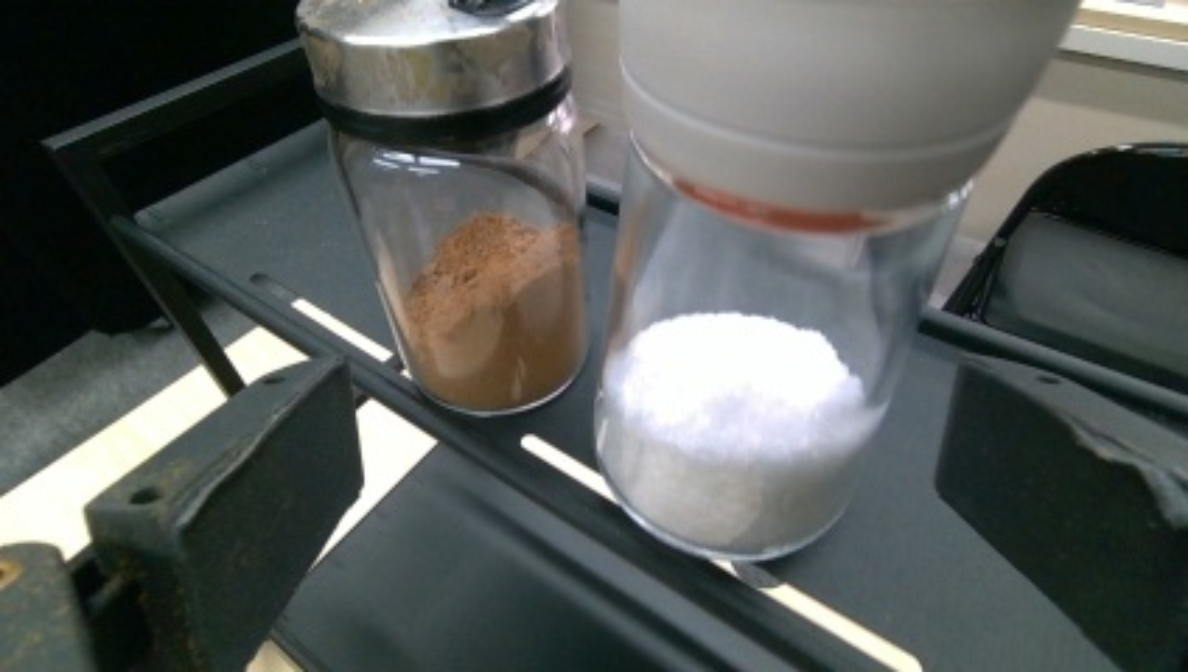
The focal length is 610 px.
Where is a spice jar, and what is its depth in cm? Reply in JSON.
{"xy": [438, 74], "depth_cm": 11.7}
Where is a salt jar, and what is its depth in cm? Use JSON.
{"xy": [819, 124], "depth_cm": 7.9}
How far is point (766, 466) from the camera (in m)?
0.12
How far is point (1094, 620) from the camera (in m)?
0.07
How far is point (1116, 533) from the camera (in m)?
0.07
